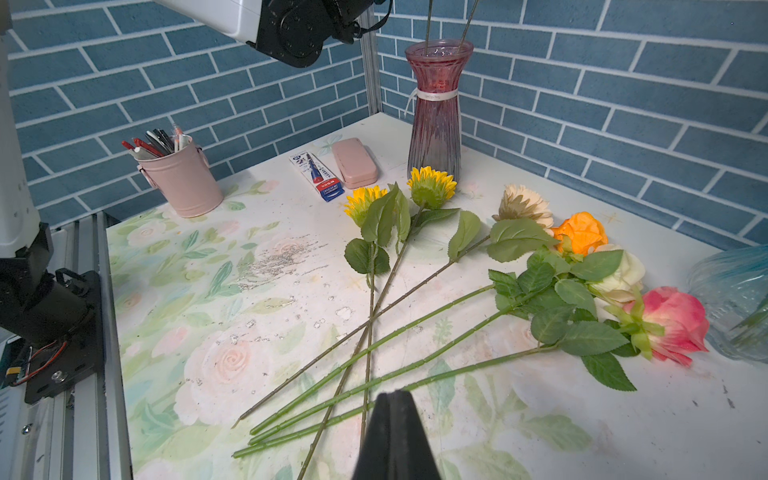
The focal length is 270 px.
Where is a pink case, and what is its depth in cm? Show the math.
Pixel: (356, 164)
Opposite edges: (338, 168), (370, 157)
Span in the image = √((370 - 338)² + (168 - 157)²) = 34 px
True span ≈ 7.1 cm
Distance = focal length × true span / span in the image = 270 × 7.1 / 34 = 56.4 cm
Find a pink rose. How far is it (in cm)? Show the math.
Pixel: (673, 309)
Opposite edges: (674, 361), (676, 289)
Span in the image = √((676 - 674)² + (361 - 289)²) = 72 px
True span ≈ 7.2 cm
Distance = focal length × true span / span in the image = 270 × 7.2 / 72 = 27.0 cm
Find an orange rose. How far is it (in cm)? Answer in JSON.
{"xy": [582, 229], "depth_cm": 36.5}
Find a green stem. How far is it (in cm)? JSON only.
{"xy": [300, 399], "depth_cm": 29.2}
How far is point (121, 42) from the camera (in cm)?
47.3
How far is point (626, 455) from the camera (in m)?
0.244
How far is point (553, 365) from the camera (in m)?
0.302
